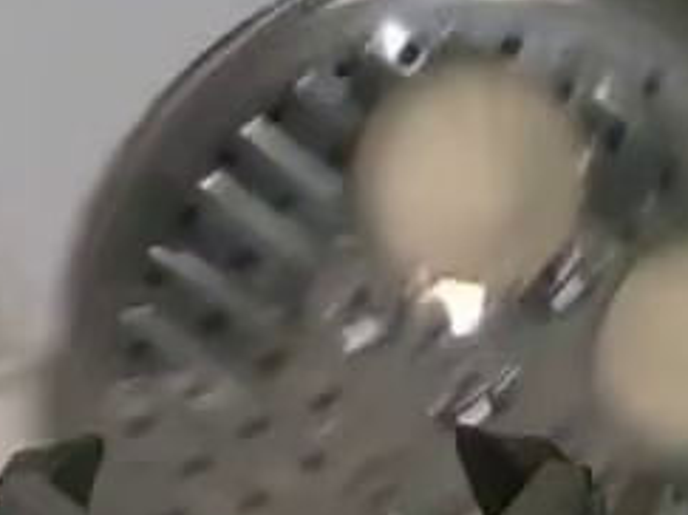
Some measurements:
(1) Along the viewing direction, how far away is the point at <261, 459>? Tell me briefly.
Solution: Estimated at 13.2 inches.
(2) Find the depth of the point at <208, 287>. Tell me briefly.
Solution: Looks like 12.6 inches.
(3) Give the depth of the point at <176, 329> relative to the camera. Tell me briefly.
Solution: Roughly 12.6 inches from the viewpoint.
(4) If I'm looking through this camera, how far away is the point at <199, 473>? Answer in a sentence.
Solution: The depth is 13.0 inches.
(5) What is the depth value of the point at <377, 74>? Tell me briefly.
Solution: Approximately 12.8 inches.
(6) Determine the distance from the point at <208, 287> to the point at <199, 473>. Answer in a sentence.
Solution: That's roughly 2.7 inches.
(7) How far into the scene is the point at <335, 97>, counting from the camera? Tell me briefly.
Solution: Maybe 12.7 inches.
